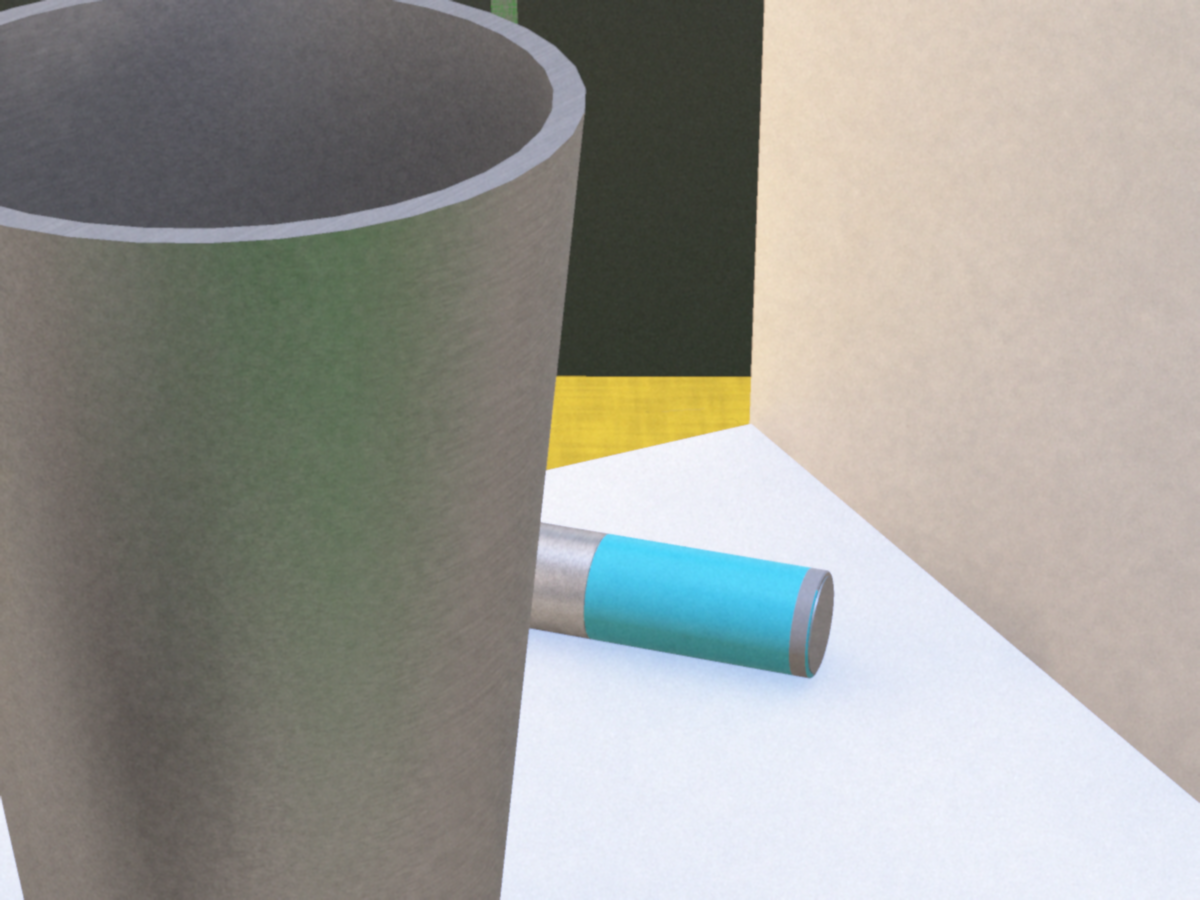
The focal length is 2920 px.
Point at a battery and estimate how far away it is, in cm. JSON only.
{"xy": [682, 600], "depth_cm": 37.7}
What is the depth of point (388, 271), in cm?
24.8
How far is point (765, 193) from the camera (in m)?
0.426
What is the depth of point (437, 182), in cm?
29.8
